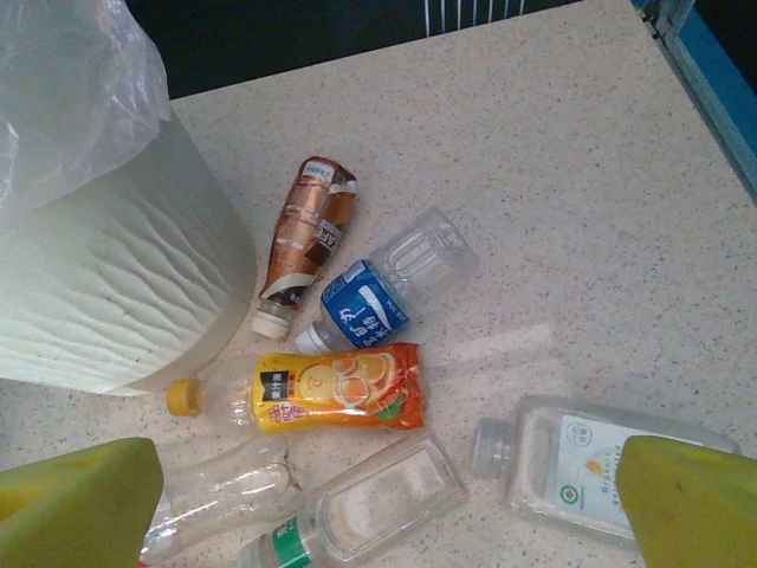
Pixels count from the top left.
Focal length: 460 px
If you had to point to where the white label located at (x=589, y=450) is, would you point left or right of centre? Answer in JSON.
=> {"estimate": "right"}
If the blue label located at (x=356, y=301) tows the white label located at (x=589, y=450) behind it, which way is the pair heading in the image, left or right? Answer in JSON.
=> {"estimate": "left"}
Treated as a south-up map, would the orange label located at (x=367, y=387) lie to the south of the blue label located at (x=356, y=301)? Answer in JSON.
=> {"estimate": "no"}
